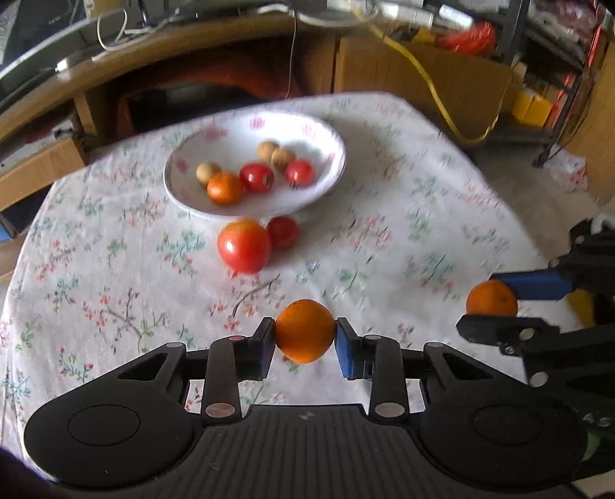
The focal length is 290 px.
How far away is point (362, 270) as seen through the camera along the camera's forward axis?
0.759 ft

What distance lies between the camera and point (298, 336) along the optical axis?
136 mm

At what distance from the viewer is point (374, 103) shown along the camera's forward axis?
393mm

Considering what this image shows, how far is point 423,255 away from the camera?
0.783 feet

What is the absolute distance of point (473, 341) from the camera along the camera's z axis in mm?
131

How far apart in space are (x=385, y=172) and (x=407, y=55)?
0.25m

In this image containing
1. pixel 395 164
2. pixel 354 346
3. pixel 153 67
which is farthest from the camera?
pixel 153 67

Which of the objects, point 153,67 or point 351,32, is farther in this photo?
point 153,67

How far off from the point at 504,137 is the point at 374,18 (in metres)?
0.66

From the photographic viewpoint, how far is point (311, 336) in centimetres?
13.7

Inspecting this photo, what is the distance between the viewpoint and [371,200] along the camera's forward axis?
276 mm

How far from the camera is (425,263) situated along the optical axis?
0.23m

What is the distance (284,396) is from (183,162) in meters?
0.25

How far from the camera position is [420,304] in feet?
0.70

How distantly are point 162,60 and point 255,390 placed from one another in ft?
1.84

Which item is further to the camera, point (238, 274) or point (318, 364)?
point (238, 274)

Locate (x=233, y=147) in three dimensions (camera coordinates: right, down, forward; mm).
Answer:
(-85, -130, 310)

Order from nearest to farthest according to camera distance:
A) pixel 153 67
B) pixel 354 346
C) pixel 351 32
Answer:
1. pixel 354 346
2. pixel 351 32
3. pixel 153 67

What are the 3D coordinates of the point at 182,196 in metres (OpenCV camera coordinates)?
(-0.114, -0.057, 0.242)

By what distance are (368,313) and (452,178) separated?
0.661 feet

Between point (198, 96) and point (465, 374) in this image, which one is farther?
point (198, 96)

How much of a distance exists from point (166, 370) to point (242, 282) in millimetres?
147

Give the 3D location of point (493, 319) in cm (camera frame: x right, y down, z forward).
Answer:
(9.4, 3.0, 12.0)
